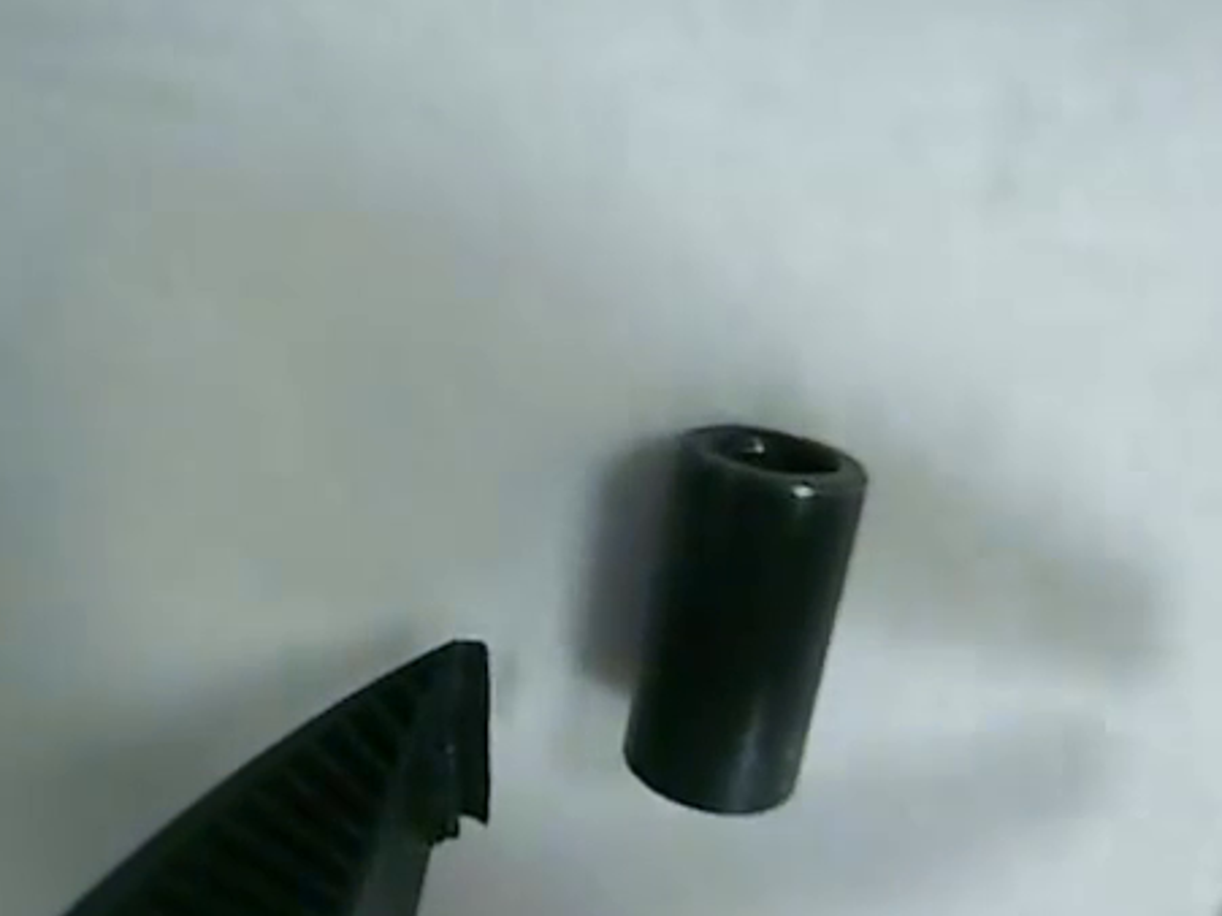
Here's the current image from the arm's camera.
End to end, the black sleeve at (746, 621) spans about 0.036 m.
In reality, the black sleeve at (746, 621) is 0.016 m wide.
